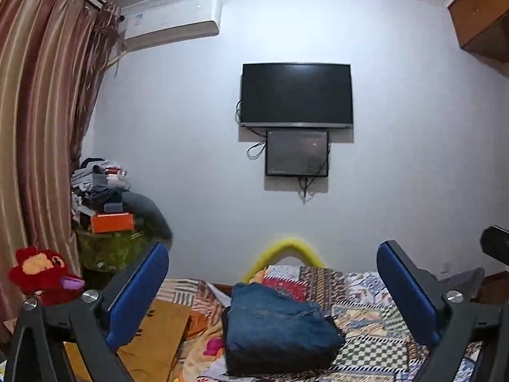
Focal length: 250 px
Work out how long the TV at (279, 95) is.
roughly 708 millimetres
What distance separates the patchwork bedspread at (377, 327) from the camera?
roughly 536 millimetres
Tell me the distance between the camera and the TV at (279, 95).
roughly 1523 millimetres
